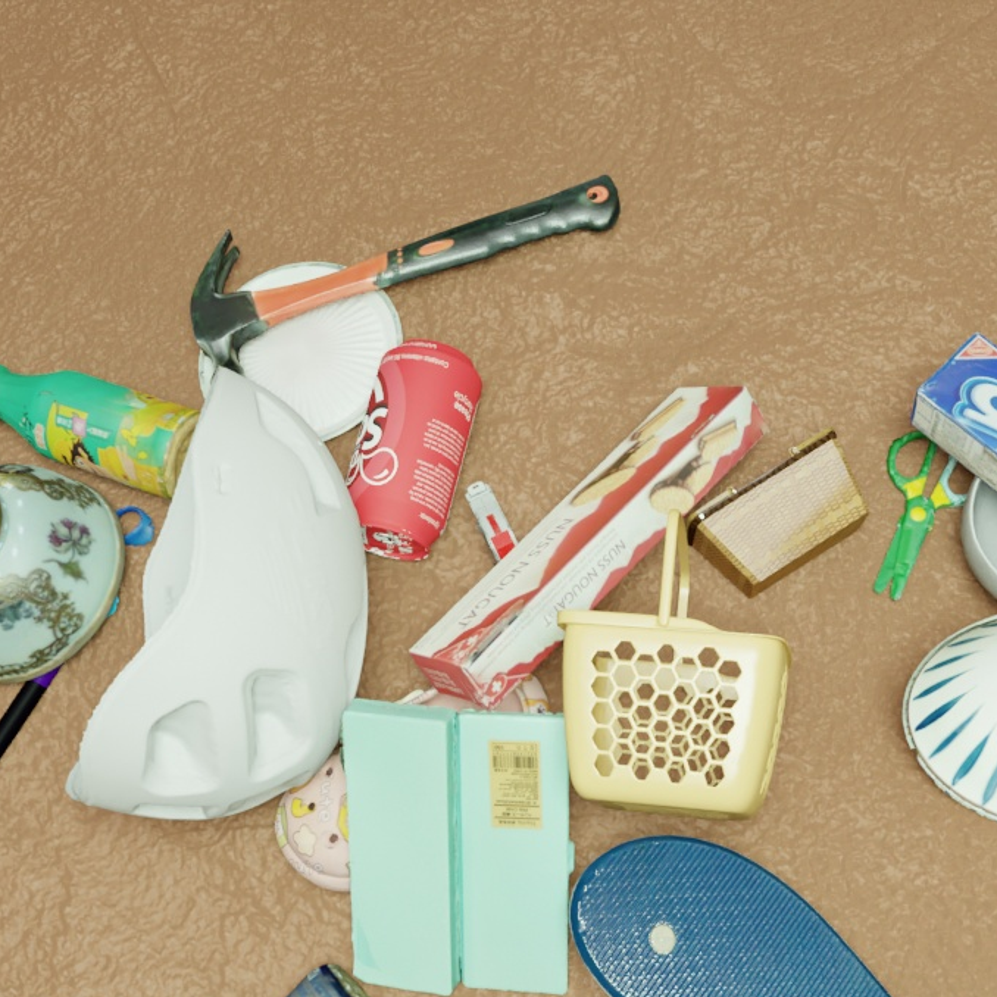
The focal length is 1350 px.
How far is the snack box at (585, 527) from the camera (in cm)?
86.1
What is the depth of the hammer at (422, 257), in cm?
100.6
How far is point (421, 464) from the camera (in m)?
0.899
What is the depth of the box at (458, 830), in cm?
80.7
